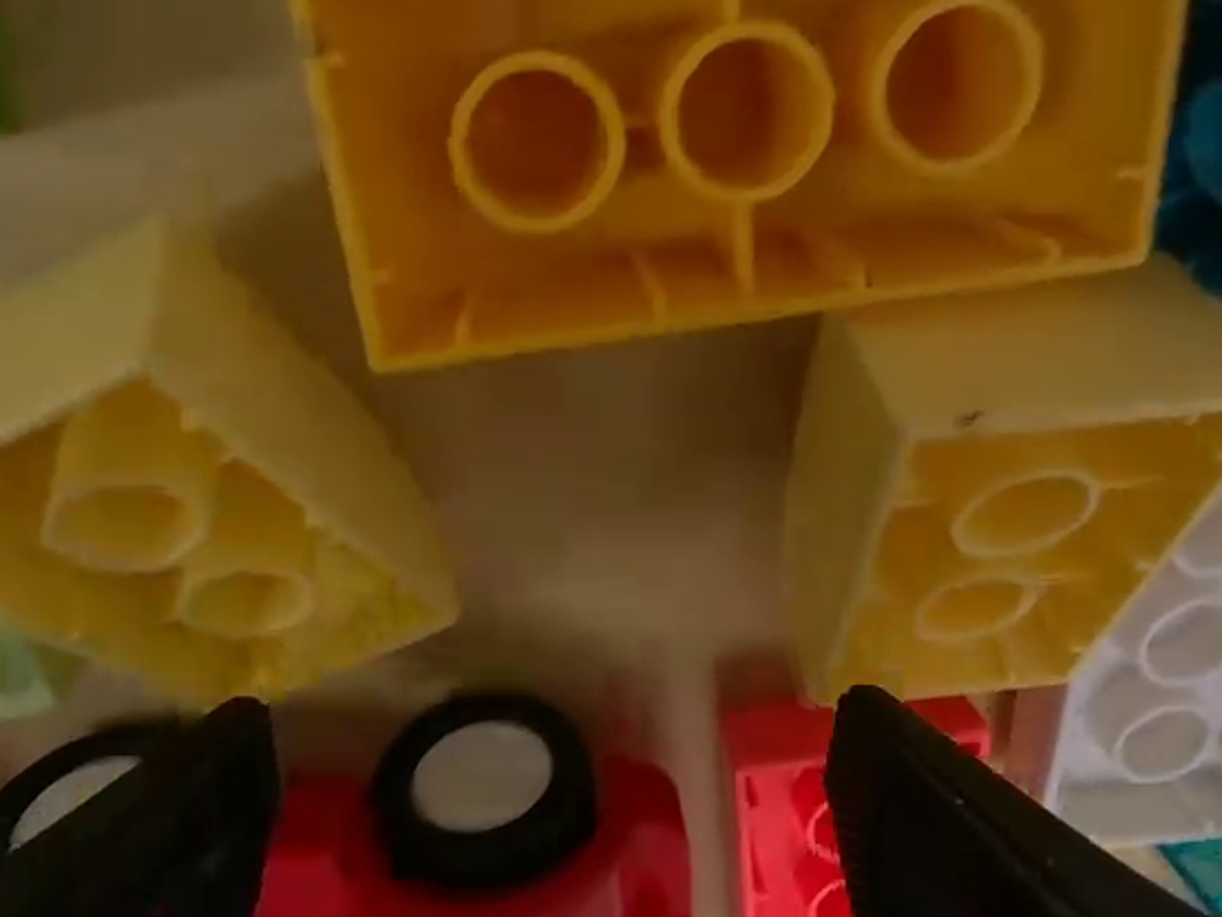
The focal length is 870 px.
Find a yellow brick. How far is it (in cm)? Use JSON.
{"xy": [736, 266], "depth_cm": 8.0}
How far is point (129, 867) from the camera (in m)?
0.063
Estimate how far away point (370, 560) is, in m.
0.091
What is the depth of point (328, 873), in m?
0.107
